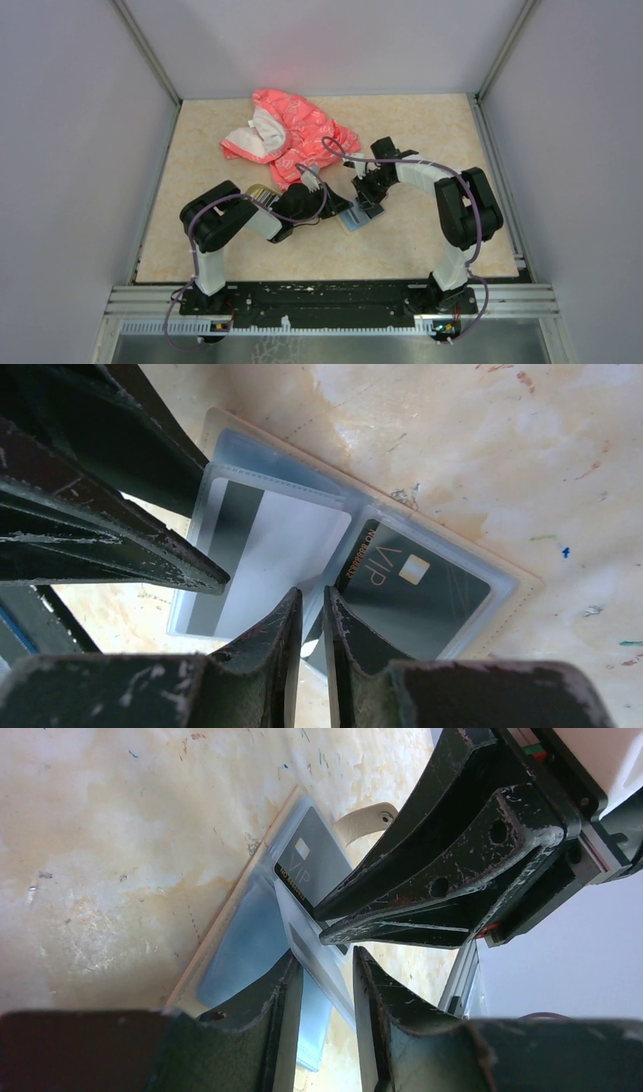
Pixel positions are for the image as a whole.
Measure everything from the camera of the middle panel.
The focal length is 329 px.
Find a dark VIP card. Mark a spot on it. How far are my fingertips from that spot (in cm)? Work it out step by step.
Where the fingertips would meet: at (312, 593), depth ≈ 14.9 cm
Dark VIP card: at (417, 584), depth ≈ 13.2 cm
Ahead = object depth − fingertip depth = 13.2 − 14.9 = -1.7 cm
Right of the fingertips ≈ 4.2 cm
Down from the fingertips ≈ -0.6 cm
Distance = √(ahead² + right² + down²) = √((-1.7)² + 4.2² + (-0.6)²) = 4.6 cm
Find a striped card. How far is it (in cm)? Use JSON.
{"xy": [250, 546], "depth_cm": 12.9}
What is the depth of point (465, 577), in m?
0.123
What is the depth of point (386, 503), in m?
0.137
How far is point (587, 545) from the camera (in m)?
0.117
